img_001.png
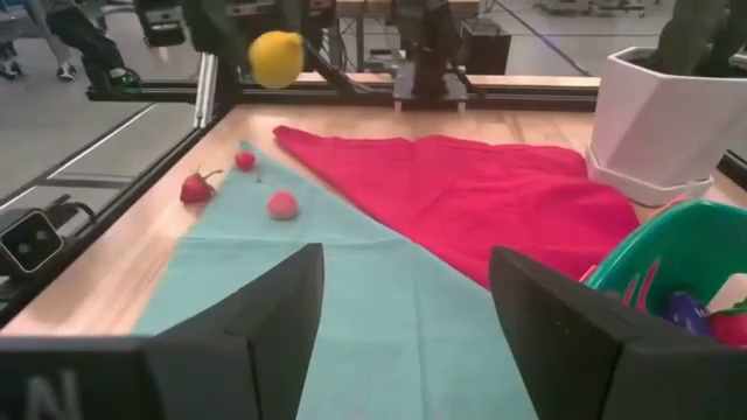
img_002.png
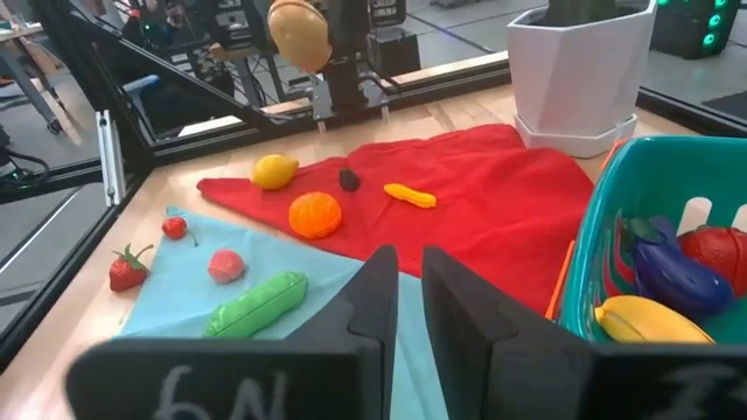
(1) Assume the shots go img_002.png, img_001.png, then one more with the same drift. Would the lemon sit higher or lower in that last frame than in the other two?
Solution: higher
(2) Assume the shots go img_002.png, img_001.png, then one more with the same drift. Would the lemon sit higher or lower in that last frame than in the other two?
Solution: higher
